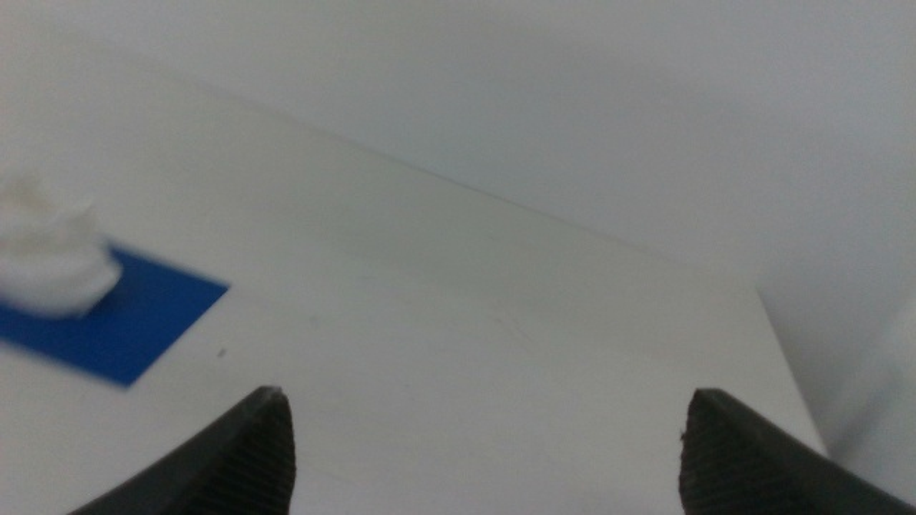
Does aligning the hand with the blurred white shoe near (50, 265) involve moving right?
nope
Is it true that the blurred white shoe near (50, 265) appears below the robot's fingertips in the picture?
nope
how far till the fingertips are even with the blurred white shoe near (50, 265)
about 20.7 cm
